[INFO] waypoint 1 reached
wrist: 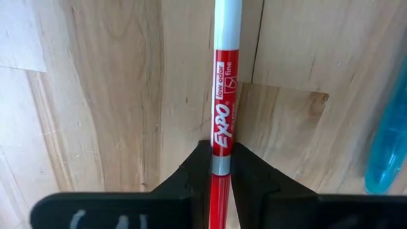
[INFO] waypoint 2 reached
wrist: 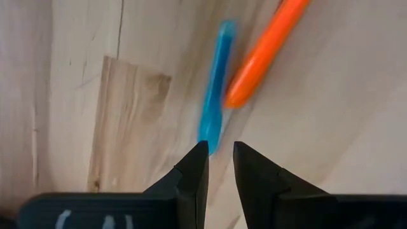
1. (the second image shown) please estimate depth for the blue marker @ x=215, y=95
Maybe 5.1 in.
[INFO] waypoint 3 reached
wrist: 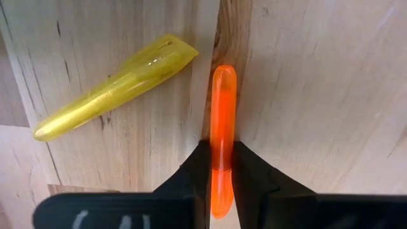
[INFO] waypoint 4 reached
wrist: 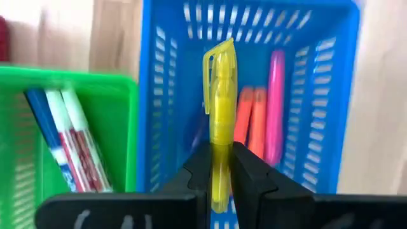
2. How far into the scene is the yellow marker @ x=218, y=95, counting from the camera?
Looks like 3.5 in.
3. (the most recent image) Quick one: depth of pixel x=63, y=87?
Depth: 5.7 in.
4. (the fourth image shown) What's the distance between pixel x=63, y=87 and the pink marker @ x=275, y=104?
I get 6.1 in.
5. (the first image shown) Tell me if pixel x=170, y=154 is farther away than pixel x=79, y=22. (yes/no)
yes
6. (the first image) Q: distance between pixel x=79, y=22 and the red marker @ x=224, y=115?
It's about 2.6 in.
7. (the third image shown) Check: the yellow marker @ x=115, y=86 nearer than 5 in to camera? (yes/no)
yes
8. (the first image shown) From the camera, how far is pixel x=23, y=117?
The camera is 4.0 in from pixel x=23, y=117.
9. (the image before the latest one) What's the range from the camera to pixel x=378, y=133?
The depth is 4.2 in.
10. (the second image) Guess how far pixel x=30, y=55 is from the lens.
Depth: 5.1 in.
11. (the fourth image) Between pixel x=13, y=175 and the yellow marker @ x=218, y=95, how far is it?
Somewhere around 6.9 in.
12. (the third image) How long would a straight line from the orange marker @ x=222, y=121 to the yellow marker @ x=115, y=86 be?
Roughly 2.0 in in a straight line.
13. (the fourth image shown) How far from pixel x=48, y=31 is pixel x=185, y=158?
Around 6.0 in.
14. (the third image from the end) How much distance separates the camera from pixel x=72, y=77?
That's 5.3 in.
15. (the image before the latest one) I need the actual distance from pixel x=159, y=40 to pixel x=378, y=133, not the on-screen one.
4.7 in or so.
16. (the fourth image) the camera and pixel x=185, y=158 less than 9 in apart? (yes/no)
yes
